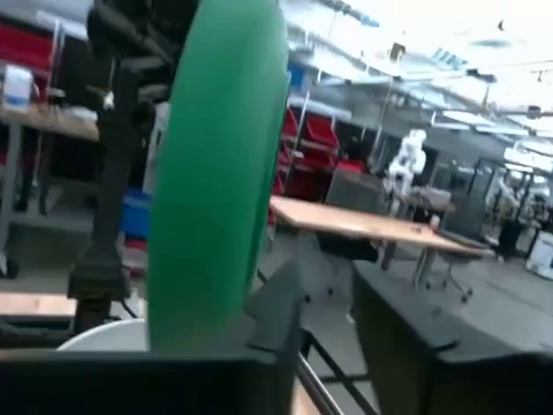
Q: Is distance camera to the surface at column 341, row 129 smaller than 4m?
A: no
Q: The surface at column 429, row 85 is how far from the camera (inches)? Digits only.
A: 196.0
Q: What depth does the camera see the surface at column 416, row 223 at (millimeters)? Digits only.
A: 3560
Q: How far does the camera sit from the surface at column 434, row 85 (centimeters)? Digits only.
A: 496.6
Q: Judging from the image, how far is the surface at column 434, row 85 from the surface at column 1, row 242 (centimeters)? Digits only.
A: 500.5
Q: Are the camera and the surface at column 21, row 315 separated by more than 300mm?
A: yes
